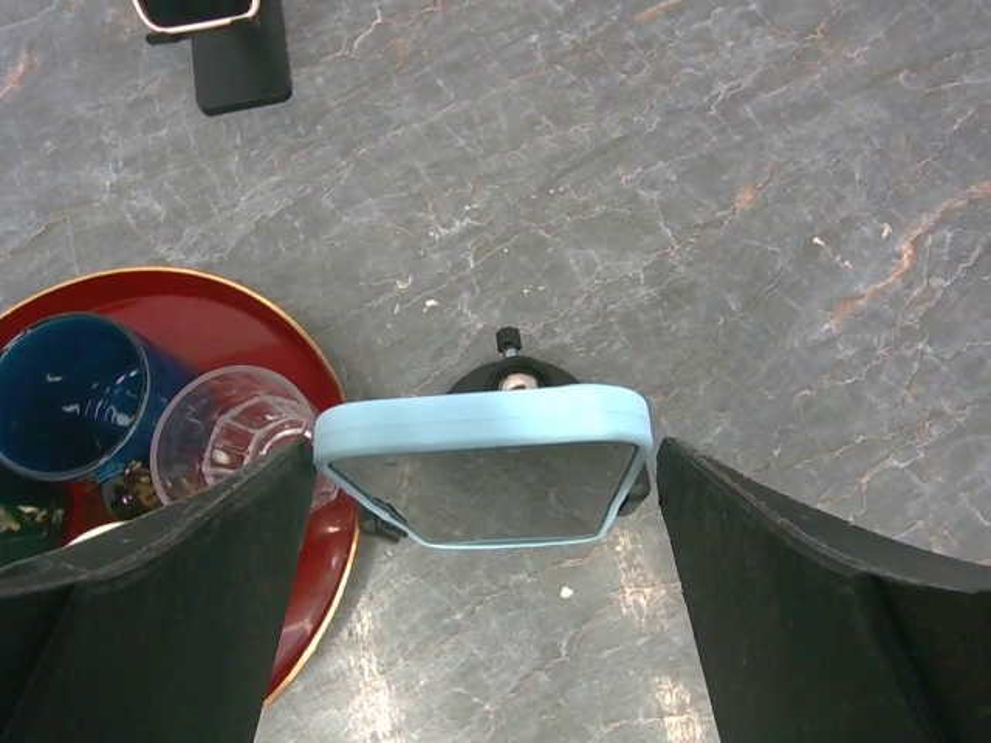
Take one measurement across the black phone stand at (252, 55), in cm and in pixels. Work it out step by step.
Real span ≈ 7.1 cm
Edges: (195, 64), (287, 51)
Span in the image = √((287 − 195)² + (64 − 51)²) = 93 px
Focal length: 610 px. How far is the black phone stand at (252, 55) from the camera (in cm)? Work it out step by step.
Distance = focal length × real span / span in the image = 610 × 7.1 / 93 = 46.6 cm
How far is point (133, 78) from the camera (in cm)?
46.4
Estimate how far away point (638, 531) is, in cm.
36.8
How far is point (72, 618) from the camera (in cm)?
6.4
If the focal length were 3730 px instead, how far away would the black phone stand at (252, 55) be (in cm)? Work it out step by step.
Distance = focal length × real span / span in the image = 3730 × 7.1 / 93 = 284.8 cm
